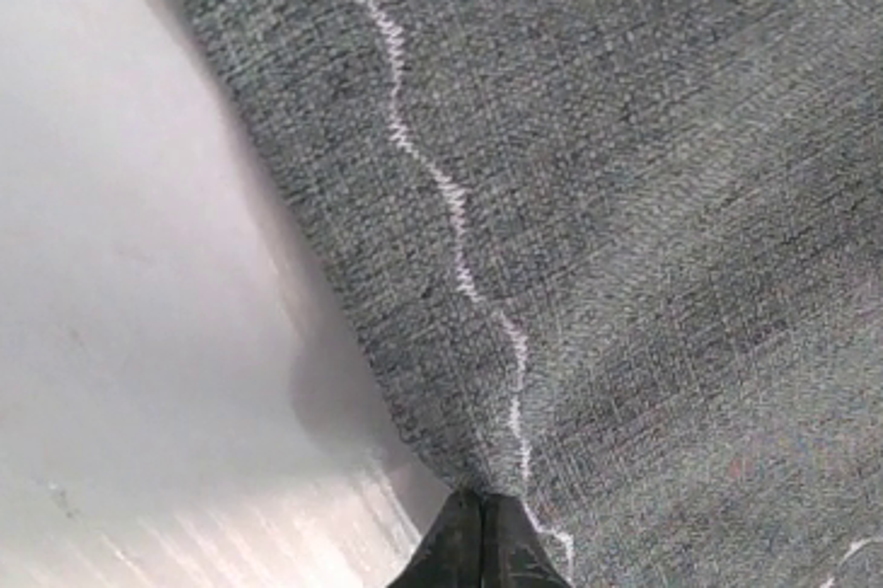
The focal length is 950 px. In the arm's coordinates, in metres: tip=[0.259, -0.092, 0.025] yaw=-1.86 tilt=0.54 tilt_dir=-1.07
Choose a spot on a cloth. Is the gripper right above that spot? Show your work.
Cloth: pixel (770, 187)
Spot straight below the gripper: (452, 477)
Gap right in the picture ≈ 0.059 m
Gap up in the picture ≈ 0.043 m
Picture right, in the arm's axes = (cos(yaw), sin(yaw)) = (cos(-1.86), sin(-1.86)) = (-0.285, -0.958)
Picture up, in the arm's axes = (-sin(yaw), cos(yaw)) = (0.958, -0.285)
Move = gap right × picture right + gap up × picture up = 0.059 × (-0.285, -0.958) + 0.043 × (0.958, -0.285) = (0.024, -0.069) m
New position = tip + move = (0.259, -0.092) + (0.024, -0.069) = (0.283, -0.161) m
Distance to move = √(0.024² + (-0.069)²) = 0.073 m
Lined up (within 0.02 m)? 0.073 ≥ 0.02, so no
